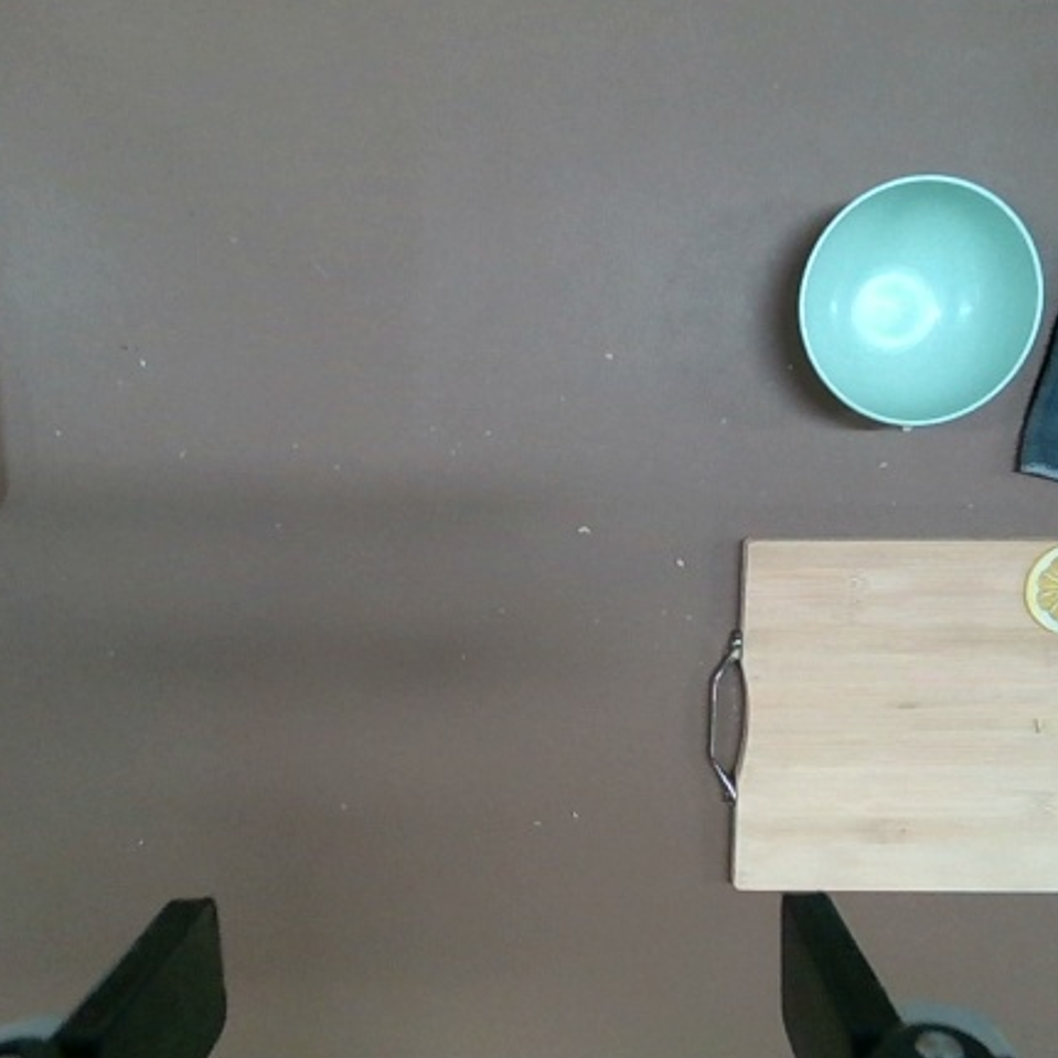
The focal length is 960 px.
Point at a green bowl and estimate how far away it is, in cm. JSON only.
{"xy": [923, 276], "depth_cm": 55.3}
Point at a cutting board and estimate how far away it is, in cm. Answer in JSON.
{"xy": [931, 734], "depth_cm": 60.9}
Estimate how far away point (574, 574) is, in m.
0.606
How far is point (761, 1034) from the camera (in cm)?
66.7
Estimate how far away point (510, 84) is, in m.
0.550
